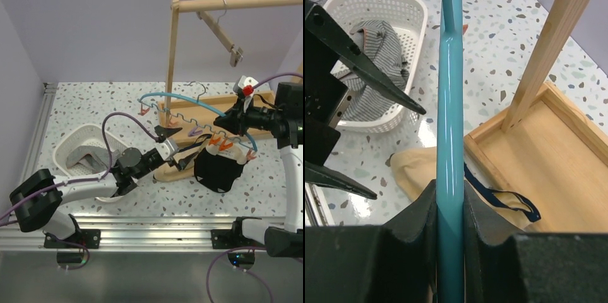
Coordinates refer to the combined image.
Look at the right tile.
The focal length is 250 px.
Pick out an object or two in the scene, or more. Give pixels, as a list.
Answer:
- teal wavy hanger (448, 95)

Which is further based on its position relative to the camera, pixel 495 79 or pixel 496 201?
pixel 495 79

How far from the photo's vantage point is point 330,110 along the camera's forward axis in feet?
0.817

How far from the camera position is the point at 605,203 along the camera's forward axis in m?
0.493

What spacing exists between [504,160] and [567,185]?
135 millimetres

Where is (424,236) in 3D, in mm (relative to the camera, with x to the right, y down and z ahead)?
(-9, 23, 68)

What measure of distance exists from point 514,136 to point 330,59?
0.404 m

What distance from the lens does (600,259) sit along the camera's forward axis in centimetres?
3.1

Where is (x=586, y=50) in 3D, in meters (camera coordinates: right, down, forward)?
(0.331, -0.257, 0.634)

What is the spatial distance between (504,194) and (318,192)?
36.8 centimetres

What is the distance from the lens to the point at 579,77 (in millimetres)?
609

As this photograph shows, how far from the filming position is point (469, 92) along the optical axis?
1.921 feet

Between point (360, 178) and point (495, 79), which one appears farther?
point (495, 79)

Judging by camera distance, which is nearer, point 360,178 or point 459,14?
point 459,14

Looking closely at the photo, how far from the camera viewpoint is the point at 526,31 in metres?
0.659

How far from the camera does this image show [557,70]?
0.614 meters

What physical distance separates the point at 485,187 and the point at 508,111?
0.152m

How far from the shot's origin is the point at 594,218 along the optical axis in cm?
48.3
